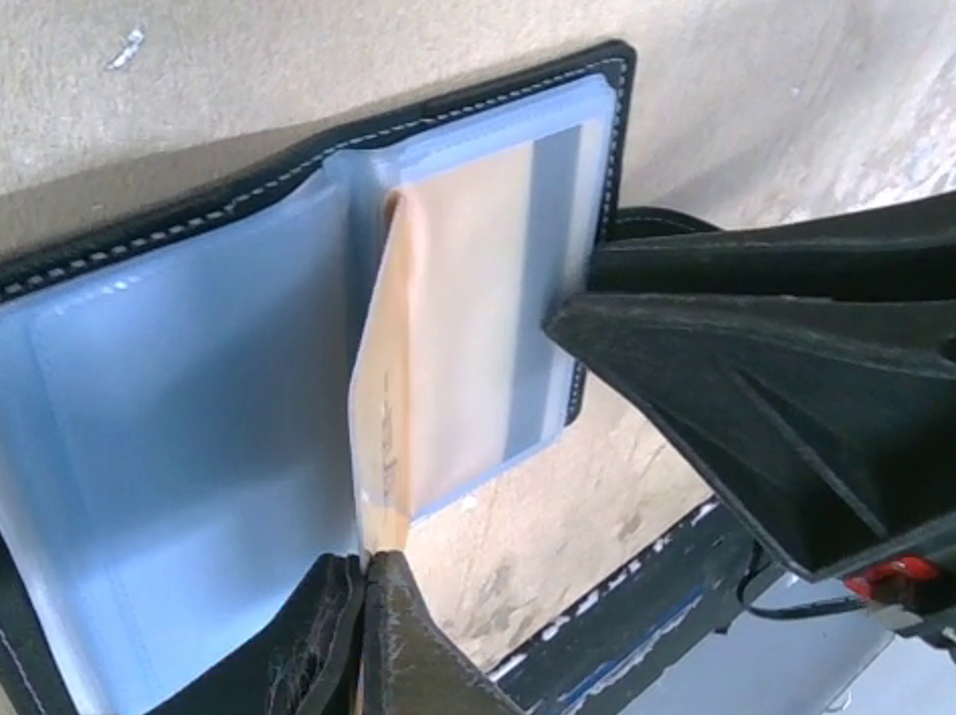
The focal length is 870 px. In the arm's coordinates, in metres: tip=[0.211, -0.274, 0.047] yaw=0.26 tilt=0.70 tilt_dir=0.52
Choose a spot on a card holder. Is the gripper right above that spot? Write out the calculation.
Card holder: pixel (98, 390)
Where the gripper would land: (276, 485)
Gap right in the image ~ -0.029 m
Gap up in the image ~ 0.036 m
Image right, in the arm's axes = (cos(yaw), sin(yaw)) = (cos(0.26), sin(0.26)) = (0.966, 0.257)
Image up, in the arm's axes = (-sin(yaw), cos(yaw)) = (-0.257, 0.966)
Move = gap right * image right + gap up * image up = -0.029 * (0.966, 0.257) + 0.036 * (-0.257, 0.966) = (-0.037, 0.027) m
Goal = tip + move = (0.211, -0.274) + (-0.037, 0.027) = (0.174, -0.247) m
Length of the move = sqrt((-0.037)**2 + 0.027**2) = 0.046 m
Lined up (within 0.02 m)? 0.046 >= 0.02, so no
